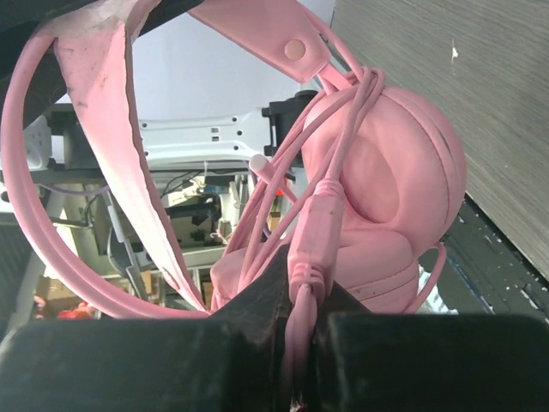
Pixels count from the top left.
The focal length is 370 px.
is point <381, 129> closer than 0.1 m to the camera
No.
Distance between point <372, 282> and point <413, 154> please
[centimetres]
6.3 cm.
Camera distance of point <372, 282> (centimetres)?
16.1 cm.
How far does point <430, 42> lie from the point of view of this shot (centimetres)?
38.9 cm.
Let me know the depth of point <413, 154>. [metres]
0.170 m.
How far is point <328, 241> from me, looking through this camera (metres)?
0.099 m.
